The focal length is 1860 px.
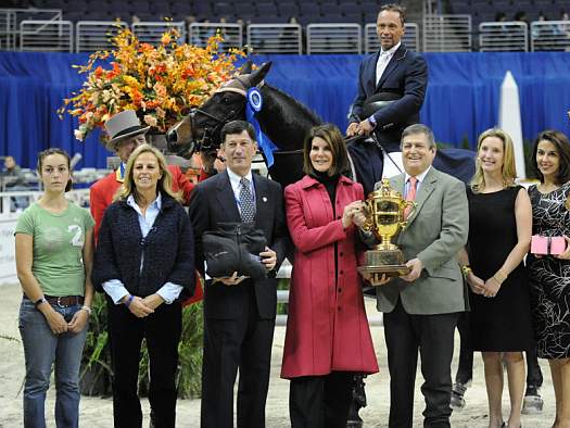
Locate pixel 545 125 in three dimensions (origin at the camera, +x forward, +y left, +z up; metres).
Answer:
(44.55, -6.23, 2.12)

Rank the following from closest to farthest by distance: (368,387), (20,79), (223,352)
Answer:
(223,352) < (368,387) < (20,79)

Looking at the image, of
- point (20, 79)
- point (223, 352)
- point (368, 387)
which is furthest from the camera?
point (20, 79)

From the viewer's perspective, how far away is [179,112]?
41.6 ft

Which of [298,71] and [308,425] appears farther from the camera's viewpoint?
[298,71]

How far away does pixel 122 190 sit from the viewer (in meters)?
8.37

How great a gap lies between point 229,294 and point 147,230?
47cm

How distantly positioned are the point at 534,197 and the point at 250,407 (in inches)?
80.1

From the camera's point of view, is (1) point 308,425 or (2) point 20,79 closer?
(1) point 308,425

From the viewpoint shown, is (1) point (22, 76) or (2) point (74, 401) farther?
(1) point (22, 76)

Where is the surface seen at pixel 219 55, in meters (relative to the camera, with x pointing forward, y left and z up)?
(14.18, 0.50, 1.20)

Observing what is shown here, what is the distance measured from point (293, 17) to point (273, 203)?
3669 cm

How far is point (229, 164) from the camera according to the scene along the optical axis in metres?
8.45

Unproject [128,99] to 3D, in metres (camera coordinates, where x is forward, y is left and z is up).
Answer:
(12.35, 1.04, 0.76)

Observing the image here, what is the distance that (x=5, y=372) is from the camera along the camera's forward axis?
46.4 feet

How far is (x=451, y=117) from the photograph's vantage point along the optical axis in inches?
1752

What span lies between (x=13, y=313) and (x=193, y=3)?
90.6ft

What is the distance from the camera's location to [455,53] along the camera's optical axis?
43052mm

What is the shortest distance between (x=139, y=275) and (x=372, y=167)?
2.79 m

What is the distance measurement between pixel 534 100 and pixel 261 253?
3668 centimetres

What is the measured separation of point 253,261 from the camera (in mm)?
7914

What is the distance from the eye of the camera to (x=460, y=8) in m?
47.1

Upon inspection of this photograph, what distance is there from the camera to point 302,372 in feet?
27.2
